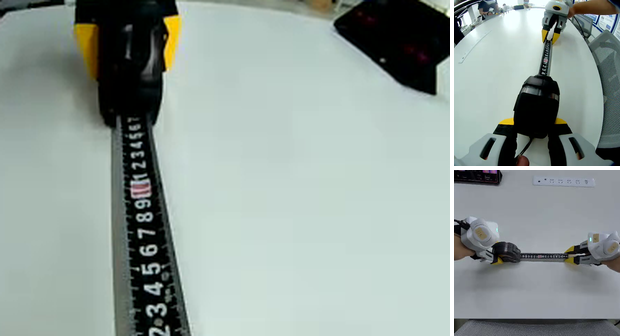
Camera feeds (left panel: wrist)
Which one is closer up, the surface at (316, 318) or the surface at (57, 111)?
the surface at (316, 318)
Which one is closer up, the case at (126, 59) or the blade at (149, 263)?
the blade
Which one is closer up, the surface at (128, 220) or the surface at (336, 219)?
the surface at (128, 220)
Which one is closer up, the surface at (141, 131) or the surface at (355, 67)?
the surface at (141, 131)
Estimate depth: the surface at (54, 335).
approximately 0.117 m
What's the length of the vector from the blade at (149, 263) to the case at (126, 59)?
approximately 0.134 m
How much is the distance from the surface at (54, 335) to the surface at (316, 318)?
approximately 0.116 m
